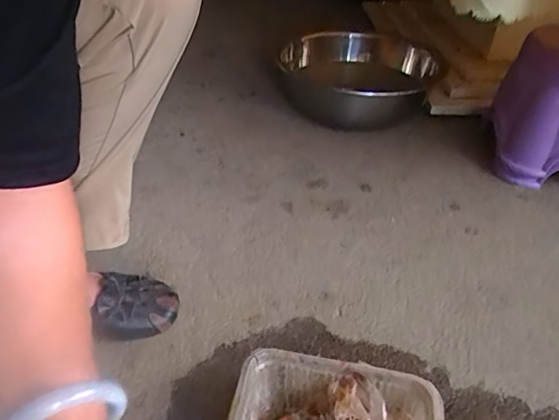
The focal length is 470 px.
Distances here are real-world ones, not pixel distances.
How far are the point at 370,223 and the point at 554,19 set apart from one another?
0.400m

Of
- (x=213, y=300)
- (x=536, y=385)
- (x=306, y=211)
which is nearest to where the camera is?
(x=536, y=385)

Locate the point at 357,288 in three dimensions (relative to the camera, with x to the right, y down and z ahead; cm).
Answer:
(10.6, 10.8, 64.9)

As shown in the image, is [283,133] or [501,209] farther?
[283,133]

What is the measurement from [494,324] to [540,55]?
526mm

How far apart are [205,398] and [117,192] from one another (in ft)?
0.789

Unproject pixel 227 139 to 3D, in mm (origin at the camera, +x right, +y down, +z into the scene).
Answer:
(-104, -140, 943)

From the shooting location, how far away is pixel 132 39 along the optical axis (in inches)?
13.93

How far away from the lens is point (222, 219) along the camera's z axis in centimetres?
74.4

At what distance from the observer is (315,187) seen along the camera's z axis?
822 mm

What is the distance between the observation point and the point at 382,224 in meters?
0.771

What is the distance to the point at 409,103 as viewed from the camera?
41.31 inches

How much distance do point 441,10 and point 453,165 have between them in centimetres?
58.5

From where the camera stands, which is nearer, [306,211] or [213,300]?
[213,300]

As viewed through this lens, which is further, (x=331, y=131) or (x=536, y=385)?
(x=331, y=131)

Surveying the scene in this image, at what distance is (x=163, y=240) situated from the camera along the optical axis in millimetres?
709

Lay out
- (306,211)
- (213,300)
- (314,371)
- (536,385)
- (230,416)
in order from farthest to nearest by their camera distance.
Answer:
(306,211), (213,300), (536,385), (314,371), (230,416)

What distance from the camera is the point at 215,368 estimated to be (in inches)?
21.39

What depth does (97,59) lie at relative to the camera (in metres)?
0.354

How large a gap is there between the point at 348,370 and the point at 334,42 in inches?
33.12

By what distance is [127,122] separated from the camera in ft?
1.351

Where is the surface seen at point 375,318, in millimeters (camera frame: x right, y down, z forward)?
(123, 139, 609)
